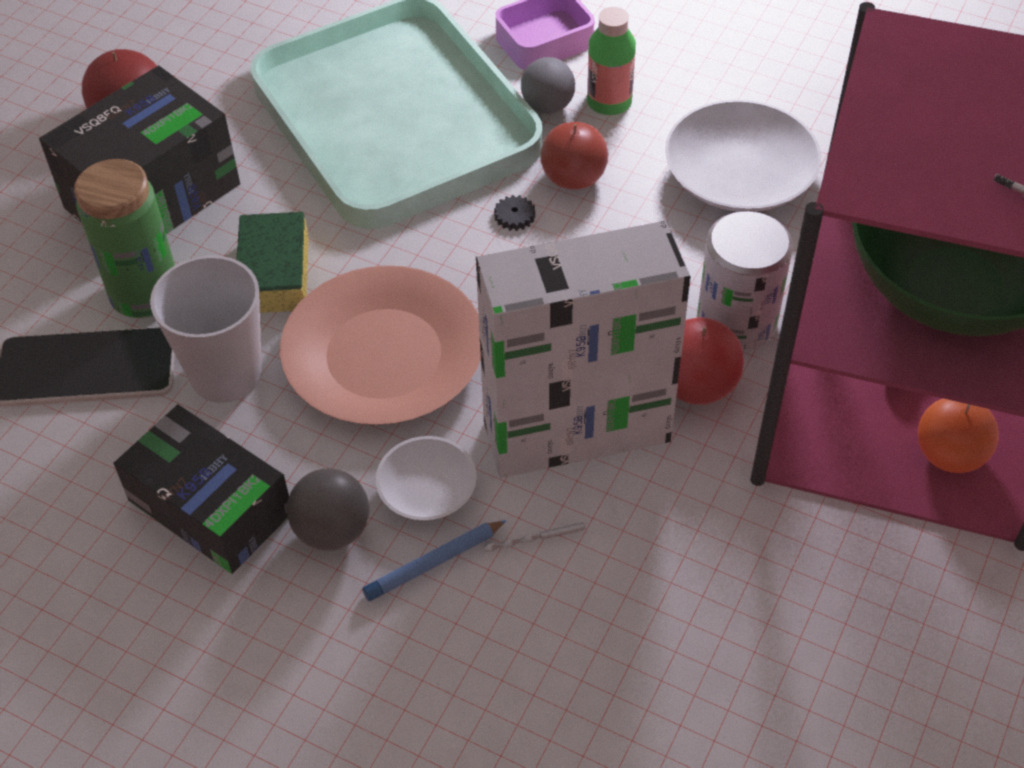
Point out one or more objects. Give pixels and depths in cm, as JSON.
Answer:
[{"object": "plate", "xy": [381, 344], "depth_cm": 135.0}, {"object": "ball", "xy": [548, 85], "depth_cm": 149.5}]

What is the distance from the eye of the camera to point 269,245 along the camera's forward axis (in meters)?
1.381

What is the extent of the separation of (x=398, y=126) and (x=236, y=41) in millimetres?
231

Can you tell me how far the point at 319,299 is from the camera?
53.82 inches

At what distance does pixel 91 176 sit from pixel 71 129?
0.449ft

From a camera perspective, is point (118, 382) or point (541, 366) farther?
point (118, 382)

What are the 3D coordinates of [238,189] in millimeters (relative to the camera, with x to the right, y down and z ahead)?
(-272, -193, 1479)

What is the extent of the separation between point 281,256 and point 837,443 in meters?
0.529

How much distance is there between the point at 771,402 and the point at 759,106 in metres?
0.445

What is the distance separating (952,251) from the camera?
118.5cm

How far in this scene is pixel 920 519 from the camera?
4.046 ft

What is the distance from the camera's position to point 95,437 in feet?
4.254

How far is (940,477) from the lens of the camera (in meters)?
1.253

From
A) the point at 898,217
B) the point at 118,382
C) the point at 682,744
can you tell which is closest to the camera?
the point at 898,217

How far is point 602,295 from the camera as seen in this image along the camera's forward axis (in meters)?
1.105

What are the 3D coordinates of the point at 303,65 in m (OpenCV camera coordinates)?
(-0.222, -0.340, 1.586)

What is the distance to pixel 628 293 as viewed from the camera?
1.111 m

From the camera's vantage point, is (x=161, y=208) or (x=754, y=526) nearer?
(x=754, y=526)
